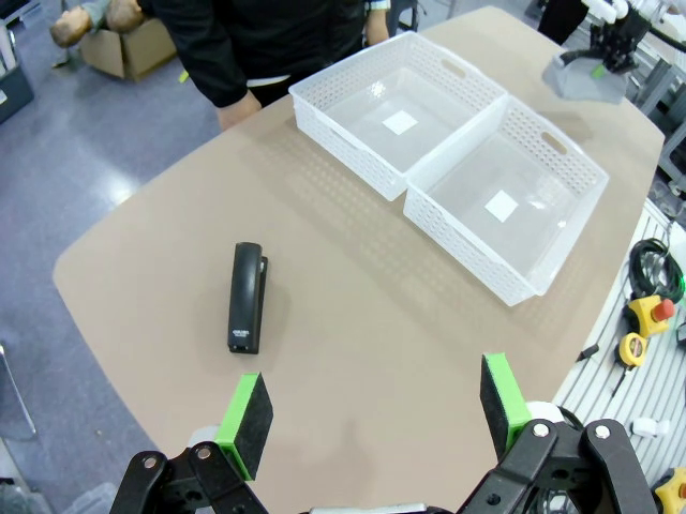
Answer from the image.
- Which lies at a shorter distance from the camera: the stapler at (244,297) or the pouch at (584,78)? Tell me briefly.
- The stapler.
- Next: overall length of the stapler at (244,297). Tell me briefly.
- Looks like 11.7 cm.
